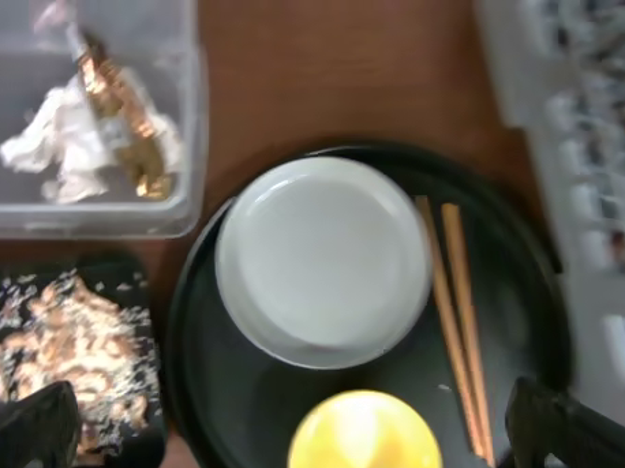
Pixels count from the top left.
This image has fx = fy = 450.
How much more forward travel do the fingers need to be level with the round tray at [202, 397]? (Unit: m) 0.218m from the fingertips.
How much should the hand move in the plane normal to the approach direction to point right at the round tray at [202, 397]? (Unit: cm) The gripper should go 8.2cm to the left and 21.6cm down.
